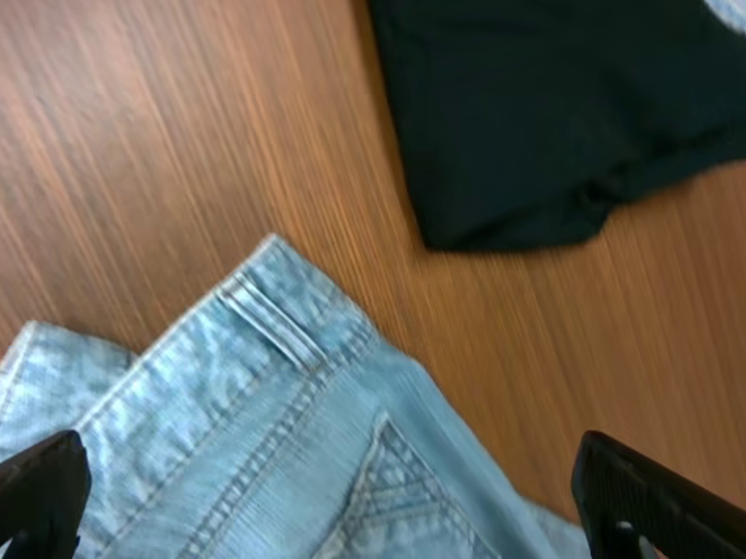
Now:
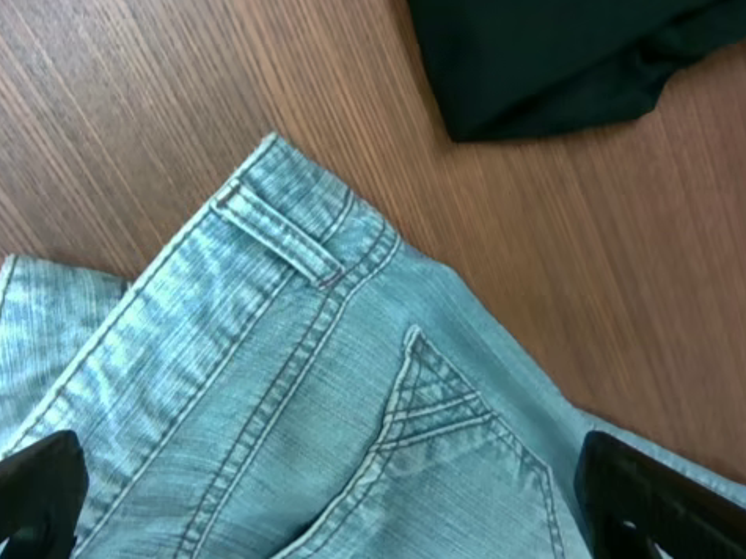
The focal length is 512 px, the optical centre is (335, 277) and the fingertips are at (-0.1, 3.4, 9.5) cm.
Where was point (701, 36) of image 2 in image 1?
[636, 183]
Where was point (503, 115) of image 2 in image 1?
[470, 234]
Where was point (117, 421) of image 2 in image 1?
[110, 481]
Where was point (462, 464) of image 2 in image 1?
[419, 547]
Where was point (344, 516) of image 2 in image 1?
out of view
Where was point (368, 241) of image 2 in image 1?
[348, 334]
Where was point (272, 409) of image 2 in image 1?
[249, 479]
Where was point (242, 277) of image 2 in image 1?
[236, 357]
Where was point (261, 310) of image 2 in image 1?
[250, 388]
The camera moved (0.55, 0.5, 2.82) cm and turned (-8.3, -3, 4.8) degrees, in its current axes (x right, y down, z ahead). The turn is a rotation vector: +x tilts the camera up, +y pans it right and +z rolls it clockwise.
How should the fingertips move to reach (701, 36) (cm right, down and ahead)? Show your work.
Same point in image 1: (636, 183)
Lens distortion: small
Without the rotation = (636, 183) rotated by (8.3, 3, -4.8) degrees = (674, 71)
Parallax in y = 71 - 36 = 35 px
Pixels from centre = 71 - 277 = -206 px
Depth = (focal length × move down - pixels from centre × move ahead) / parallax = (512 × 0.5 - (-206) × 2.82) / 35 = (256 - (-580.92)) / 35 = 836.92 / 35 = 23.9 cm
Right of the camera ≈ 17.3 cm
Down from the camera ≈ -11.4 cm
From the fingertips = (right, down, depth) - fingertips = (17.3, -11.4, 23.9) - (-0.1, 3.4, 9.5) = (17.4, -14.8, 14.4) cm
If I closed now, would that point be between the fingertips? no
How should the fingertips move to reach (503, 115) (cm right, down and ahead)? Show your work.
Same point in image 1: (470, 234)
Lens distortion: small
Without the rotation = (470, 234) rotated by (8.3, 3, -4.8) degrees = (495, 144)
Parallax in y = 144 - 115 = 29 px
Pixels from centre = 144 - 277 = -133 px
Depth = (focal length × move down - pixels from centre × move ahead) / parallax = (512 × 0.5 - (-133) × 2.82) / 29 = (256 - (-375.06)) / 29 = 631.06 / 29 = 21.8 cm
Right of the camera = (x - centre x) × depth / focal length = (503 - 335) × 21.8 / 512 = 7.2 cm
Down from the camera = (y - centre y) × depth / focal length = (115 - 277) × 21.8 / 512 = -6.9 cm
From the fingertips = (right, down, depth) - fingertips = (7.2, -6.9, 21.8) - (-0.1, 3.4, 9.5) = (7.3, -10.3, 12.3) cm
If I closed now, would that point be between the fingertips? no
